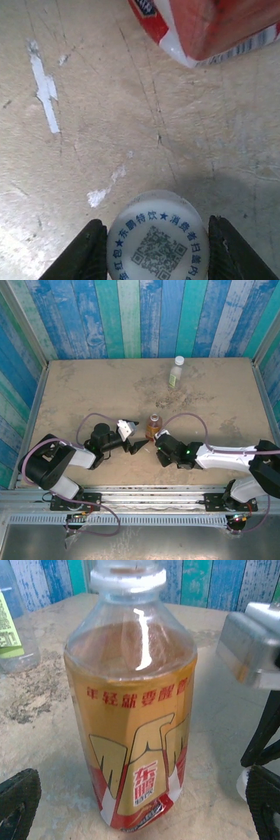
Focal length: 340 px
Where along the depth axis is the thin white scrap located at 45,88, counting from the camera? In cm, please. A rough figure will do. Don't use digits. -> Thirteen centimetres.
Tell me the distance from the camera to the spot at 243,157. In cm, please. A rough figure will do. Don't use digits. -> Twelve centimetres.
What is the distance between the camera and the spot at 23,104? In cm, please. A rough figure will do. Don't use digits. -> Thirteen centimetres.
Range to the spot at 147,113? In cm, please. A rough figure will do. Don't use digits. -> Thirteen centimetres.
How far is it from the spot at 147,113 over to the thin white scrap located at 45,88? In cm, please. A rough figure will do. Don't use digits. -> Four centimetres.
distance camera the white bottle cap located at 157,260
In cm, please. A rough figure will do. Don't use digits. -> Nine centimetres.
